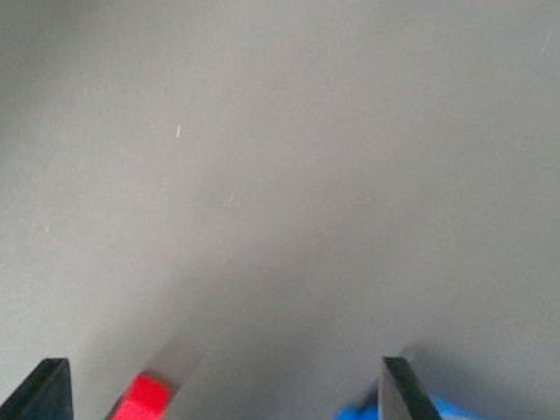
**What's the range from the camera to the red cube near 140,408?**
The red cube near 140,408 is at a depth of 466 millimeters.

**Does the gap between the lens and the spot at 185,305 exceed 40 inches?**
no

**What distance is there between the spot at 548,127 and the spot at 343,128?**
The spot at 548,127 and the spot at 343,128 sit about 166 millimeters from each other.

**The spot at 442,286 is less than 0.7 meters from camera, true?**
yes

